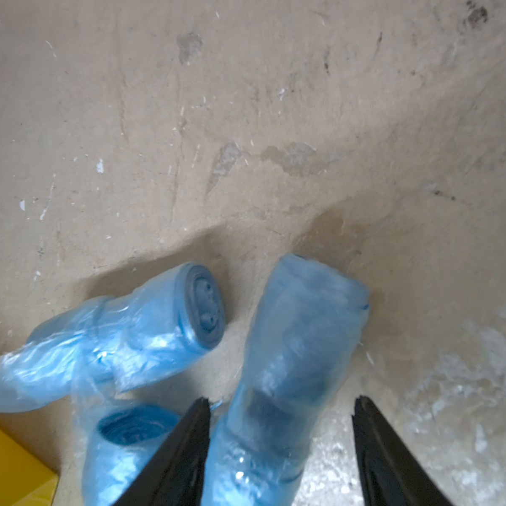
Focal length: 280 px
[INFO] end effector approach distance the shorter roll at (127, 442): 12 millimetres
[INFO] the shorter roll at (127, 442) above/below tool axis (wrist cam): Down by 36 millimetres
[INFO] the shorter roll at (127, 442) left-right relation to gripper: Left
